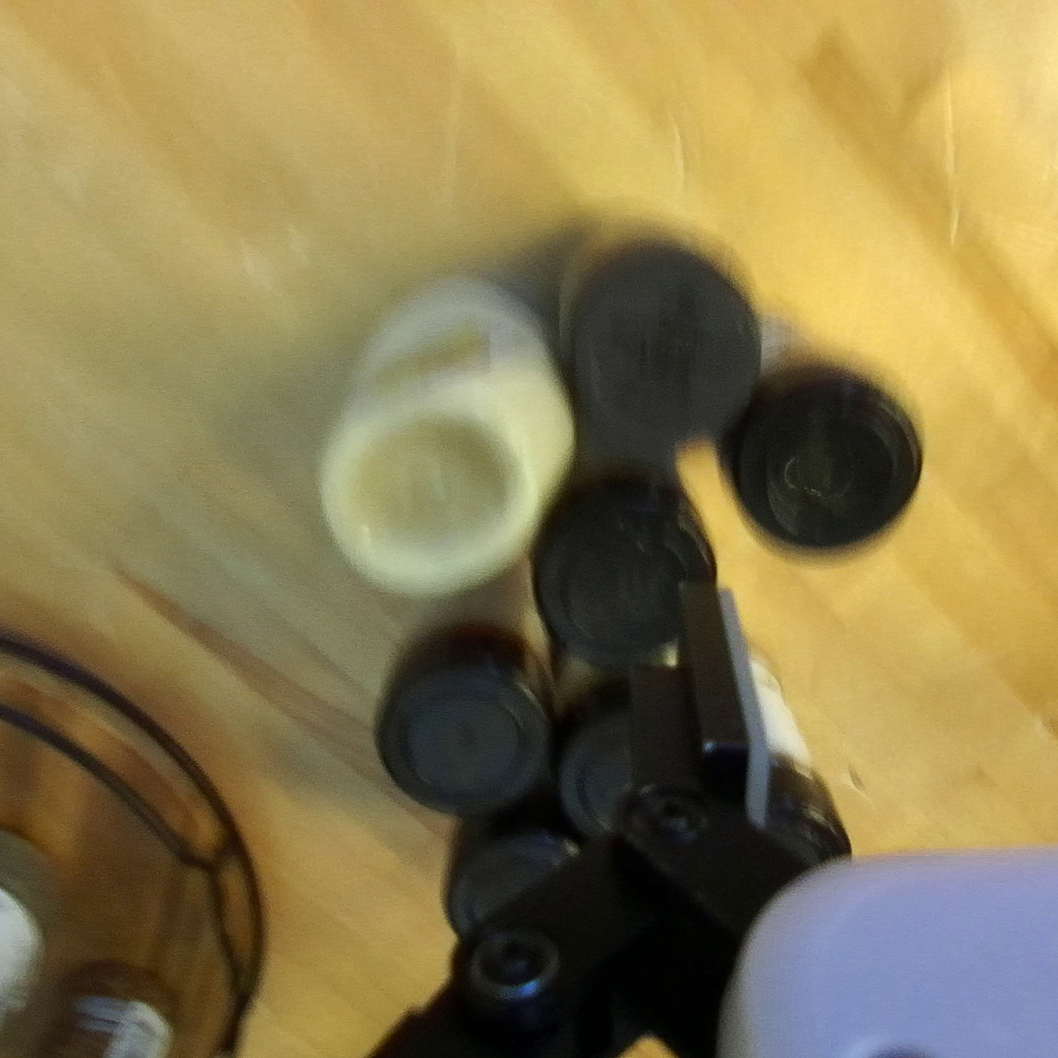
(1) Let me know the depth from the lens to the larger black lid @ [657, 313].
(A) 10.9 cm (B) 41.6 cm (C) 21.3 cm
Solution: (C) 21.3 cm
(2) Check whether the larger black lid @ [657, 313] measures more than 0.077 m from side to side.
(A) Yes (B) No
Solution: (B) No
